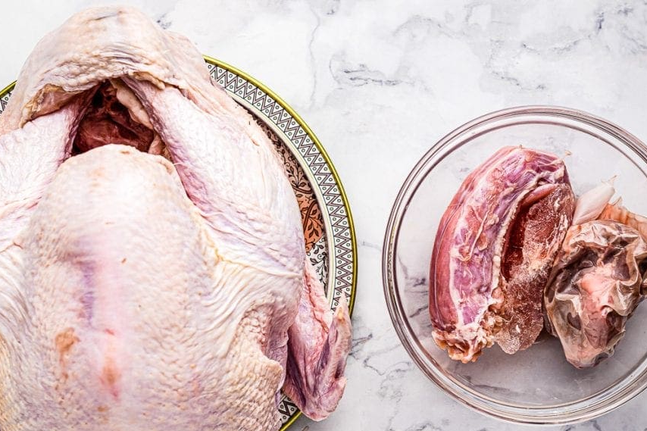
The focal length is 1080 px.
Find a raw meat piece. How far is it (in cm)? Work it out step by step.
Position in the image: (486, 246)
Endpoints: (449, 354), (530, 150)
Size in the image = √((530 - 449)² + (354 - 150)²) = 219 px
Actual size ≈ 15.0 cm
Depth = focal length · actual size / size in the image = 1080 · 15.0 / 219 = 74.0 cm
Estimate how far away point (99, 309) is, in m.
0.601
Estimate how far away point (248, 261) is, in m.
0.649
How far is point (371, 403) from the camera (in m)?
0.806
